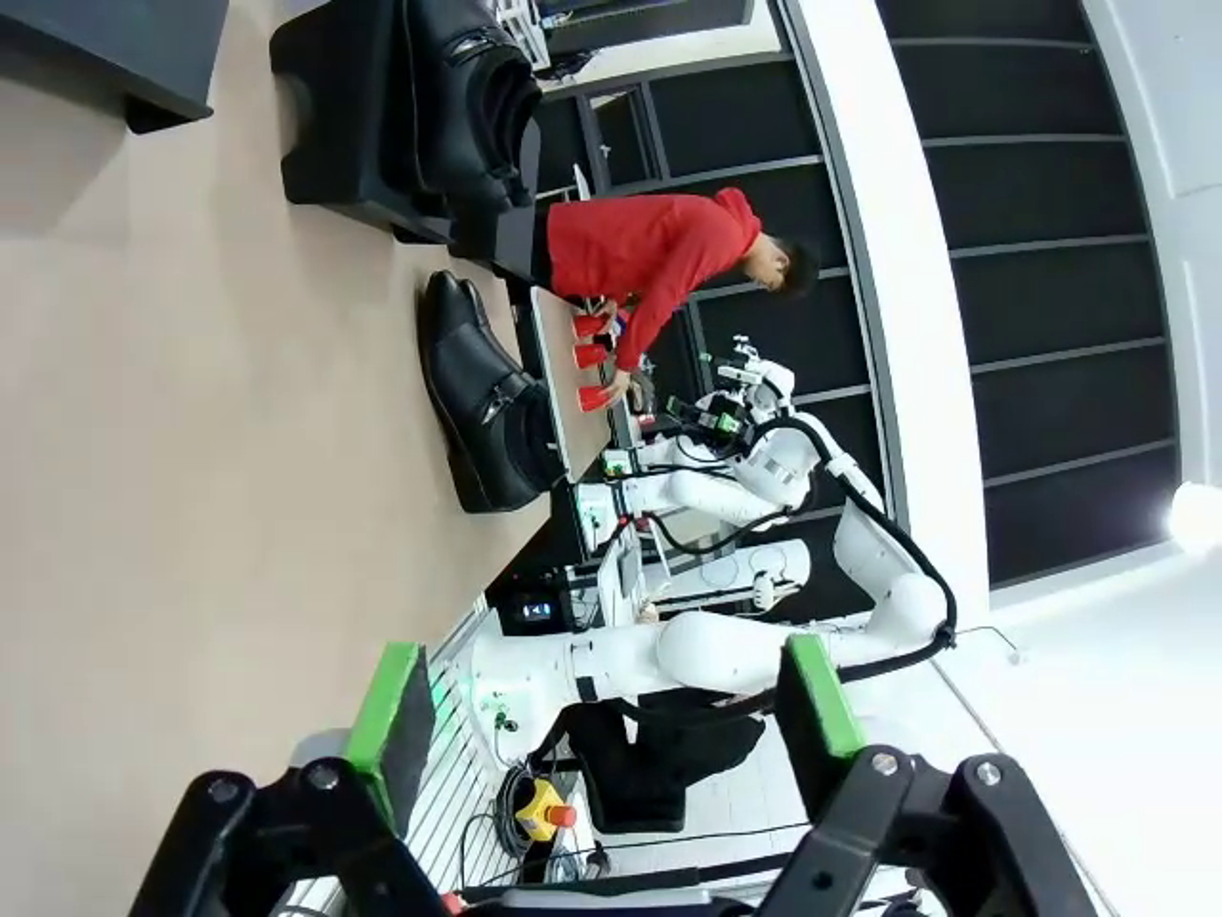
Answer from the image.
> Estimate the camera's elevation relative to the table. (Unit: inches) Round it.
10in
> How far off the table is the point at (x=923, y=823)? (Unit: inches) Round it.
11in
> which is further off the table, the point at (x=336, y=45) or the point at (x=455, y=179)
The point at (x=455, y=179)
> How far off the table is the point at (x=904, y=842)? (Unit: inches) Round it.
11in
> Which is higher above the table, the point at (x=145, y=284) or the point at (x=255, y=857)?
The point at (x=255, y=857)
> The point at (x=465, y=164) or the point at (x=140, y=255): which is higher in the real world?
The point at (x=465, y=164)
